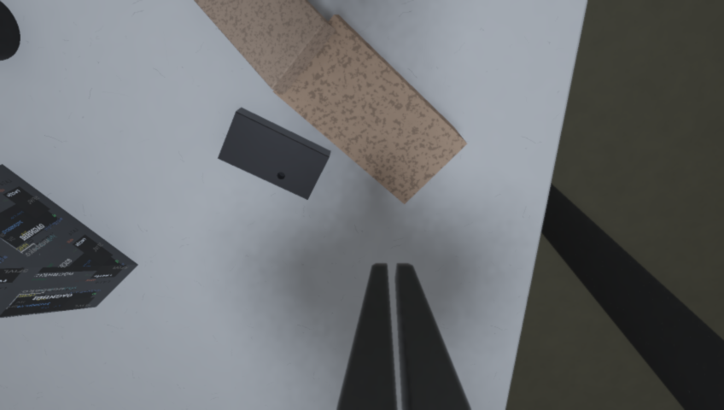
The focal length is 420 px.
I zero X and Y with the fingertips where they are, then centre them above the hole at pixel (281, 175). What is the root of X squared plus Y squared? ~3 in
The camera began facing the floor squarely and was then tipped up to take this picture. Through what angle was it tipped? ~25°
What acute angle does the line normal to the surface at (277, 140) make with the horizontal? ~90°
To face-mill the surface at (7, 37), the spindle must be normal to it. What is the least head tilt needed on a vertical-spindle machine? ~90°
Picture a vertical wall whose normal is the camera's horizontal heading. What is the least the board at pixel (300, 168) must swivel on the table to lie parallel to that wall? ~27°
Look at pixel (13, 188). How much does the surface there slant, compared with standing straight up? ~0°
